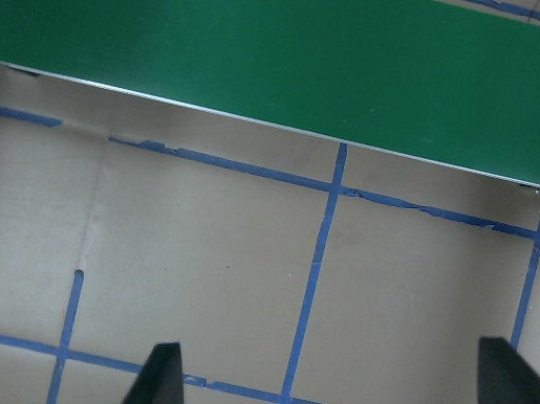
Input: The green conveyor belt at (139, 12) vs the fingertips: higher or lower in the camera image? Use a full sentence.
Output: In the camera image, the green conveyor belt at (139, 12) appears higher than the fingertips.
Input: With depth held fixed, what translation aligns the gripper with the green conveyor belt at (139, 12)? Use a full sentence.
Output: Centering the claw on the green conveyor belt means moving it 152 mm left and 182 mm up.
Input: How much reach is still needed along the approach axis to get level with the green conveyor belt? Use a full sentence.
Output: The approach-axis offset between the TCP and the green conveyor belt is 306 mm.
